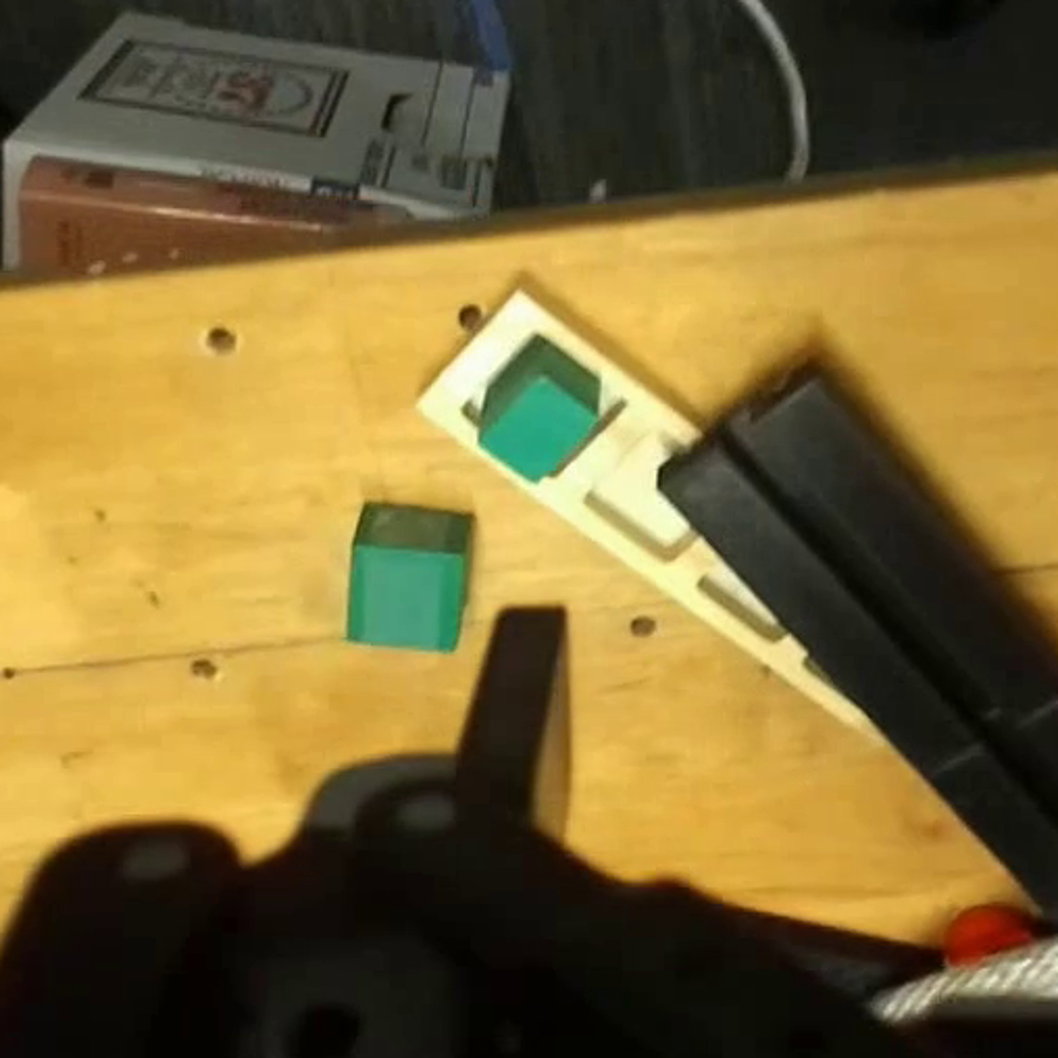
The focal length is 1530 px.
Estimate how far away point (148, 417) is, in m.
0.51
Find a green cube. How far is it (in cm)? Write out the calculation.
Position in the image: (536, 419)
Edge pixels: (503, 461), (576, 360)
Size in the image = sqrt((576 - 503)^2 + (461 - 360)^2) = 125 px
Actual size ≈ 3.9 cm
Depth = focal length * actual size / size in the image = 1530 * 3.9 / 125 = 47.7 cm
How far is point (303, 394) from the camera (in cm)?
50.2
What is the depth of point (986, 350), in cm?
49.8
